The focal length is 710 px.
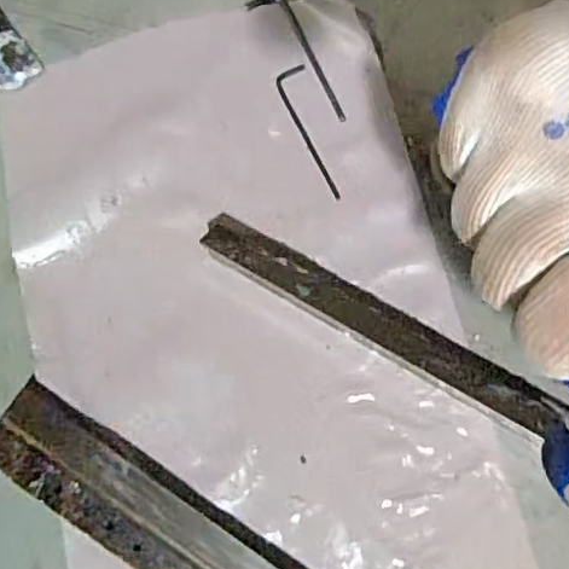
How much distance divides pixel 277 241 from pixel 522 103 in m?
0.354

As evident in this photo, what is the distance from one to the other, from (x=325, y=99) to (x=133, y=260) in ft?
0.621

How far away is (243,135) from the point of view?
54.4 centimetres

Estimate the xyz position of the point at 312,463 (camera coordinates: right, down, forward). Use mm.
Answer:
(20, 122, 500)

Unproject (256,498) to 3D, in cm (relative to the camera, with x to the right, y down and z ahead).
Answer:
(-1.7, 14.3, 49.6)

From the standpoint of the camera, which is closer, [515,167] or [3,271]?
[515,167]

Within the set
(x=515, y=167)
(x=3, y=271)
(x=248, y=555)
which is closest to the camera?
(x=515, y=167)

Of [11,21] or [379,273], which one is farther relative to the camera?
[11,21]

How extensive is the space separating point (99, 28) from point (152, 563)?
40.2 cm

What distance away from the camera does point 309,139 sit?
1.776ft

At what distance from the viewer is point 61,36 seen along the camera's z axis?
575 millimetres

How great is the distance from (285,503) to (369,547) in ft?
0.205

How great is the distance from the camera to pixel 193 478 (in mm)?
501

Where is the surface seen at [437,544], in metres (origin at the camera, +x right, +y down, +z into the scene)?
(0.103, 0.171, 0.480)

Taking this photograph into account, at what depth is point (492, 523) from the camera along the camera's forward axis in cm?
47.8

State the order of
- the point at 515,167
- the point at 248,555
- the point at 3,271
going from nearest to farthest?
the point at 515,167 < the point at 248,555 < the point at 3,271

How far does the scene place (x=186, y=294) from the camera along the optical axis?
52.9cm

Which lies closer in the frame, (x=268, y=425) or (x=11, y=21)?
(x=268, y=425)

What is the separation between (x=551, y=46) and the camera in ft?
0.613

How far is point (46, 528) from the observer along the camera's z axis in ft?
1.704

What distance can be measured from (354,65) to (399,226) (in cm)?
13.1

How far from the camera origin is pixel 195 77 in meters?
0.550

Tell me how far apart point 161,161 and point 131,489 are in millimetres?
235
